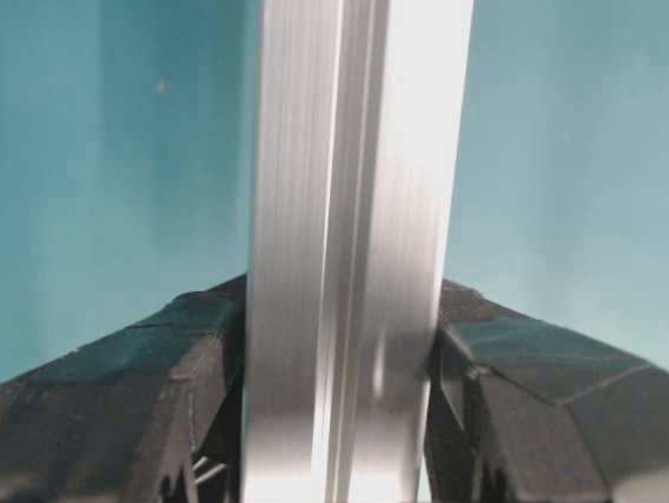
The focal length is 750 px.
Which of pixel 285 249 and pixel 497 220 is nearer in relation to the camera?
pixel 285 249

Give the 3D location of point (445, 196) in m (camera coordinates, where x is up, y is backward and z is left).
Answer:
(0.008, -0.114, -0.017)

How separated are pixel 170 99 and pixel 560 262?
0.18 metres

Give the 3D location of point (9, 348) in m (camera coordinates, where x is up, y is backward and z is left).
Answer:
(-0.043, -0.327, 0.142)

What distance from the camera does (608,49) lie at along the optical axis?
11.70 inches

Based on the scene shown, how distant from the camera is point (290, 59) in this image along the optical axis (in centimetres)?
11.1

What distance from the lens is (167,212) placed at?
0.31m

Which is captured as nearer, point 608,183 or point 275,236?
point 275,236

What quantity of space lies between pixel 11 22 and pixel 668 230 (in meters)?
0.28

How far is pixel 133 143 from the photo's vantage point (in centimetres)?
30.7

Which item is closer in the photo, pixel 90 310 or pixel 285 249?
pixel 285 249

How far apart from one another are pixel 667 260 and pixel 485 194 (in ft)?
0.28

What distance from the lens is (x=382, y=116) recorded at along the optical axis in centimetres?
11.1

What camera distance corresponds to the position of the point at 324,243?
0.385 ft

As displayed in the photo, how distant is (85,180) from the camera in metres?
0.31

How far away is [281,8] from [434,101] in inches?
1.04

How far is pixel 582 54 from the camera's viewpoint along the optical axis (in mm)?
298

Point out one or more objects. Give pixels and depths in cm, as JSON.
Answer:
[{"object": "rail", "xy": [349, 242], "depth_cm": 12.0}]
